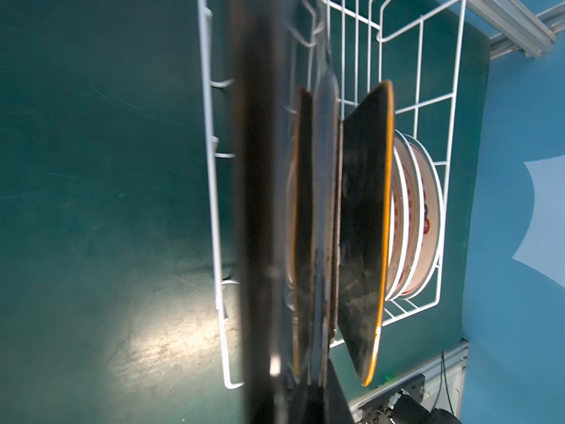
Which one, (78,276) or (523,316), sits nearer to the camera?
(78,276)

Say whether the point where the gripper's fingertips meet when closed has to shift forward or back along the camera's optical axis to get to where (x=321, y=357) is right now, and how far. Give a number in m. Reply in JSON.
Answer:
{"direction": "back", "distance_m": 0.028}

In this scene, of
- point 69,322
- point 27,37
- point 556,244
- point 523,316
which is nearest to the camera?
point 27,37

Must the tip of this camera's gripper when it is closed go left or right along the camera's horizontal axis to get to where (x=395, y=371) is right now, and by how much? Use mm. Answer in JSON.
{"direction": "right", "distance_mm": 252}

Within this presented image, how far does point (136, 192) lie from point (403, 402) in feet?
2.013

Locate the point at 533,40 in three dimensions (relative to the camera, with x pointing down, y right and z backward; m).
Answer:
(-0.320, 0.504, -0.475)

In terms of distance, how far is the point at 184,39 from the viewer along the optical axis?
279 millimetres

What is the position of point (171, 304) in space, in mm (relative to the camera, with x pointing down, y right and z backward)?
(105, -133, -287)

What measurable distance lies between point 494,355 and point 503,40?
0.723m

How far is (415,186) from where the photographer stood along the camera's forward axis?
0.206 meters

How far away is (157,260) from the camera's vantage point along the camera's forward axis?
279 millimetres

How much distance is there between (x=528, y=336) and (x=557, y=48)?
599mm

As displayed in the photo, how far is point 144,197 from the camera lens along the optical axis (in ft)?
0.888

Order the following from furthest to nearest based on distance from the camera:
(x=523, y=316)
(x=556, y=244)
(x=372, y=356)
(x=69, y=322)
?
(x=523, y=316) > (x=556, y=244) > (x=69, y=322) > (x=372, y=356)

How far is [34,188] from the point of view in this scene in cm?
23.3

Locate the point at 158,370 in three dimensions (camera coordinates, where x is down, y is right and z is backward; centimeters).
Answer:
(18.1, -15.1, -28.5)

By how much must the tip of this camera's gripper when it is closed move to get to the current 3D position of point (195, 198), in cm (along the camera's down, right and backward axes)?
(-7.2, -10.9, -20.4)

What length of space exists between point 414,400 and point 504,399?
0.269 metres

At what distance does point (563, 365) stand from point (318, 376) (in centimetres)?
76.8

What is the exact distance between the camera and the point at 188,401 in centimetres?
30.4

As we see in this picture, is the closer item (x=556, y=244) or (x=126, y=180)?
(x=126, y=180)

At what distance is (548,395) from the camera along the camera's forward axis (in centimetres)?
47.2

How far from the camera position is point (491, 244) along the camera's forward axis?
577mm

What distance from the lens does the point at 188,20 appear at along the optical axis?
0.917ft

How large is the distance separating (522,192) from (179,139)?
28.64 inches

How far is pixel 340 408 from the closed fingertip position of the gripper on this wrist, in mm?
28
